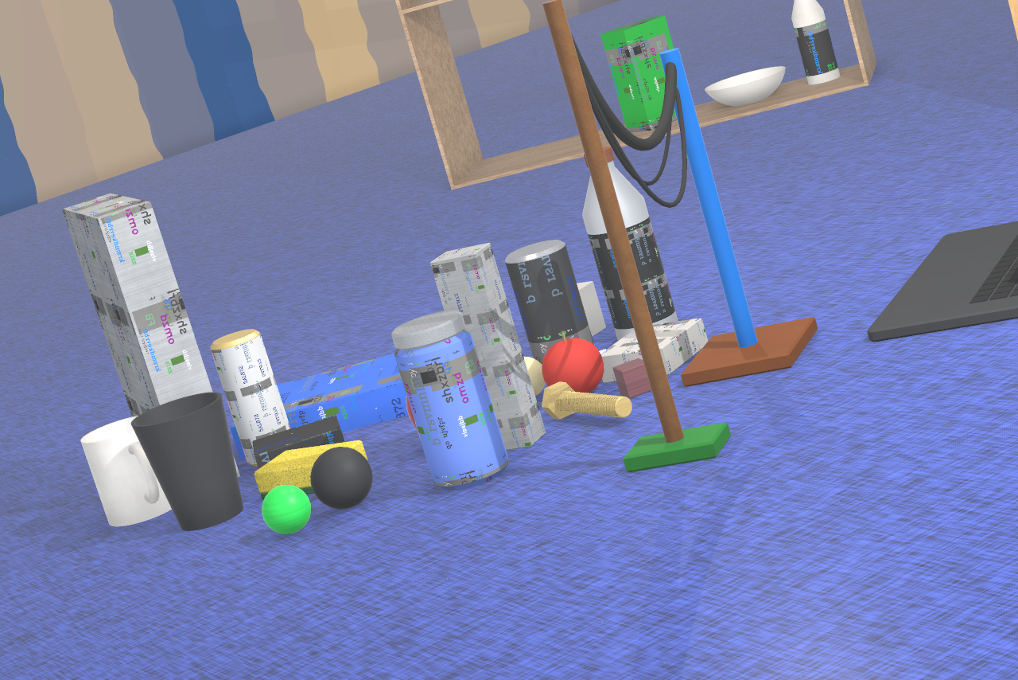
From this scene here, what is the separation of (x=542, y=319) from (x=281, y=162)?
105.48 inches

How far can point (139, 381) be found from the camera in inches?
90.02

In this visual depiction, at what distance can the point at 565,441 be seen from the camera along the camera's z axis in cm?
203.8

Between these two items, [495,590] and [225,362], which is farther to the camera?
[225,362]

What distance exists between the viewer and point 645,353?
6.123ft

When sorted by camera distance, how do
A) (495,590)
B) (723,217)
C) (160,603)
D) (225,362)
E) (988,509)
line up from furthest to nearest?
1. (225,362)
2. (723,217)
3. (160,603)
4. (495,590)
5. (988,509)

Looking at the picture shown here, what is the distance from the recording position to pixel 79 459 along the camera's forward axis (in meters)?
2.555

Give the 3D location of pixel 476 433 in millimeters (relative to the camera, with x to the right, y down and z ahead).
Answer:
(-29, 83, 1969)

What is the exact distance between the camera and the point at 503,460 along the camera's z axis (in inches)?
78.34

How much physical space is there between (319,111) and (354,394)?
3551mm

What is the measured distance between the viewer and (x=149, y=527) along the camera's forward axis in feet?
7.113

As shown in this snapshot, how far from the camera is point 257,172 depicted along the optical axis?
4.851 metres

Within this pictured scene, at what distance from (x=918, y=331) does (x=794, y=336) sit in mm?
124

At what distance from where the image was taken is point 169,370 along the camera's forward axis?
2.220 metres

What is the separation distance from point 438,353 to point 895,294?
52.4cm

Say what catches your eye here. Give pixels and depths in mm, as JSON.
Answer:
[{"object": "cup", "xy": [192, 459], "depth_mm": 2082}, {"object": "can", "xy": [547, 295], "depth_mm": 2308}]

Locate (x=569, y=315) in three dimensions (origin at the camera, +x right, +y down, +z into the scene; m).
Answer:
(0.063, -0.025, 2.318)

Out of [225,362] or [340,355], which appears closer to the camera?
[225,362]
